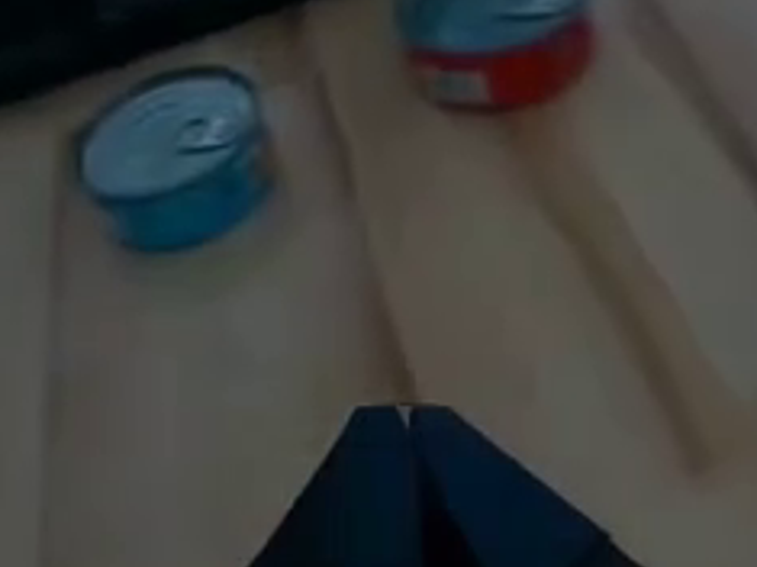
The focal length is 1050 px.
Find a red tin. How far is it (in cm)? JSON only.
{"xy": [497, 17], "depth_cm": 44.7}
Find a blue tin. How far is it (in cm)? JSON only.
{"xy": [175, 153], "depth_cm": 44.1}
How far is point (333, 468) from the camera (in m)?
0.09
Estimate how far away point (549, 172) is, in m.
0.42
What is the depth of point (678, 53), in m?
0.45
